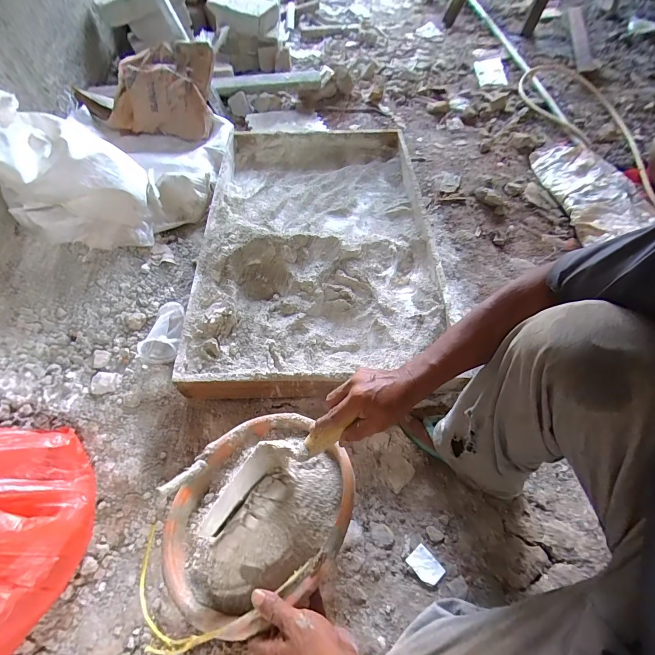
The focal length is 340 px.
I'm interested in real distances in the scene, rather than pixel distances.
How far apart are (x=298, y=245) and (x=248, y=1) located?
1.613 meters

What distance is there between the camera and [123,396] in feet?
2.469

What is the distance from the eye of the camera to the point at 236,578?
44.5 centimetres

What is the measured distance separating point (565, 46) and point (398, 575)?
2.409 metres

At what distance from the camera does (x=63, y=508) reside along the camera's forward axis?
57.3 centimetres

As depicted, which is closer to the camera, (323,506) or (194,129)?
(323,506)

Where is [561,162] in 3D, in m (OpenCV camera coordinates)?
(0.866, -0.610, 1.258)

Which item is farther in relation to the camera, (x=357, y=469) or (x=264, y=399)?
(x=264, y=399)

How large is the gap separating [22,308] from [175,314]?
0.381 meters

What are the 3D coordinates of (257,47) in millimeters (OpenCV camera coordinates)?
(-349, -1395, 1697)

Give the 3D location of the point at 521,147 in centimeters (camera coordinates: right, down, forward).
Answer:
(75.7, -70.2, 132.9)

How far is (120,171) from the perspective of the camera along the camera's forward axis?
954 millimetres

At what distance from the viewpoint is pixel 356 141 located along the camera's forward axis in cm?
126.0

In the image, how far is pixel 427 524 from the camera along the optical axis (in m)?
0.650

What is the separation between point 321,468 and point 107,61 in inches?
82.40

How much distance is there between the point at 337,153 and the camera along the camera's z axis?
129.1 cm

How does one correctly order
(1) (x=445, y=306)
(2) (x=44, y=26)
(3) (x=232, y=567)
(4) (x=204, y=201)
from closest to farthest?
(3) (x=232, y=567)
(1) (x=445, y=306)
(4) (x=204, y=201)
(2) (x=44, y=26)

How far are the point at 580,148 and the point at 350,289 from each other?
1120mm

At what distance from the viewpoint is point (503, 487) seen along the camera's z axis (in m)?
0.620

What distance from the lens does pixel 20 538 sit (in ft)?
1.661

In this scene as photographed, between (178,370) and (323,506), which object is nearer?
(323,506)

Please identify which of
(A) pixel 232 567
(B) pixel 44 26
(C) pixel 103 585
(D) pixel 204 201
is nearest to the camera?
(A) pixel 232 567

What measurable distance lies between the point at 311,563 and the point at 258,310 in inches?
20.97
